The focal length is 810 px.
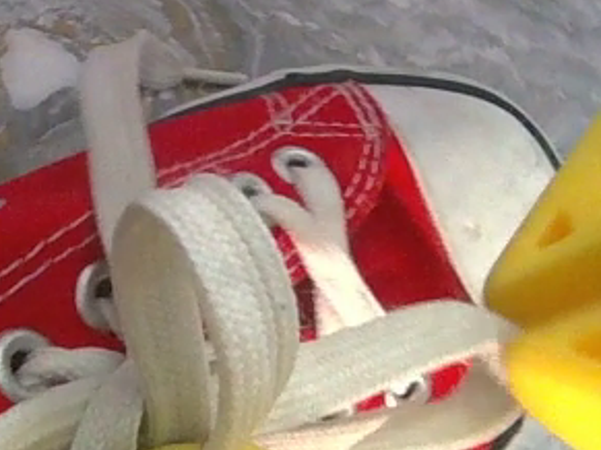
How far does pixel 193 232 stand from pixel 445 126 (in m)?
0.098

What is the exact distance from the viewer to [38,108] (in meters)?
0.157

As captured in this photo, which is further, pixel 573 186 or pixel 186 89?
pixel 186 89

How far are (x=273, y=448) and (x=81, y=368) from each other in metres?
0.027

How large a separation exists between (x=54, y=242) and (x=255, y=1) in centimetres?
12.9

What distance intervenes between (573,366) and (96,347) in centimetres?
5.9

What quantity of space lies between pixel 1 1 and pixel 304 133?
2.80 inches

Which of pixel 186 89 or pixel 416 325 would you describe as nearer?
pixel 416 325

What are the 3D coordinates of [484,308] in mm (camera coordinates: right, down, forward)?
(25, 12, 118)

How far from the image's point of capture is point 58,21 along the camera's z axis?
6.59 inches

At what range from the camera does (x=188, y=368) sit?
83mm

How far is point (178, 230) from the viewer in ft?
0.239

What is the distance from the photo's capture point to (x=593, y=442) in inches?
4.33

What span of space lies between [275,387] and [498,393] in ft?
0.174

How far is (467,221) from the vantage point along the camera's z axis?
0.157m

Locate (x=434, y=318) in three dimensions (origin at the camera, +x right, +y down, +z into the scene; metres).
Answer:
(0.017, 0.012, 0.112)

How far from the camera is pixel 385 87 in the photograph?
16.3 cm

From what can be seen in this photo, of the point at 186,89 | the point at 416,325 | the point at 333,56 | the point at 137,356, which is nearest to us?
the point at 137,356

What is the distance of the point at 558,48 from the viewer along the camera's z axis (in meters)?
0.303

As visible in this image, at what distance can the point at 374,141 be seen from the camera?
14.9 centimetres

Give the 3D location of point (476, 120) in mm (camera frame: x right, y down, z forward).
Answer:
(35, -21, 168)

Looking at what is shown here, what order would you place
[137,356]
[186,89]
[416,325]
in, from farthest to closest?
[186,89], [416,325], [137,356]
